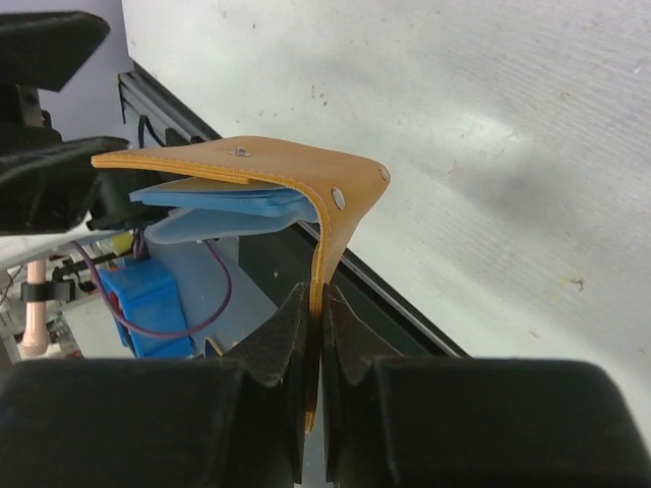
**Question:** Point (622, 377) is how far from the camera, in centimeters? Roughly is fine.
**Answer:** It's about 23 centimeters away.

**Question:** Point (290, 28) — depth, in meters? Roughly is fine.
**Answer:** 0.34 meters, roughly.

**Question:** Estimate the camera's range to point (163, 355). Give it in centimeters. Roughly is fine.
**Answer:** The camera is 85 centimeters from point (163, 355).

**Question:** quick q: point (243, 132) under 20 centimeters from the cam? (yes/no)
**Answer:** no

